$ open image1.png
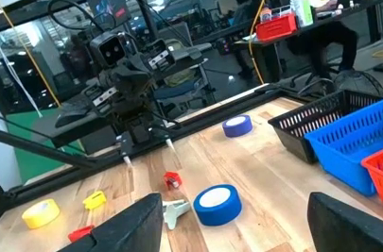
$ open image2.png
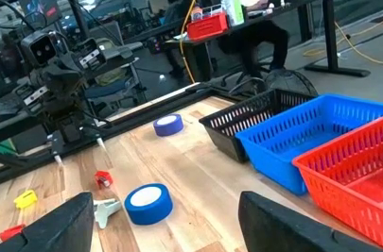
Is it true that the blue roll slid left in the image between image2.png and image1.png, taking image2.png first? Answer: no
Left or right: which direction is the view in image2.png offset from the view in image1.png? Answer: right
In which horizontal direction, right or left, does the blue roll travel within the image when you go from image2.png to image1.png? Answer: right
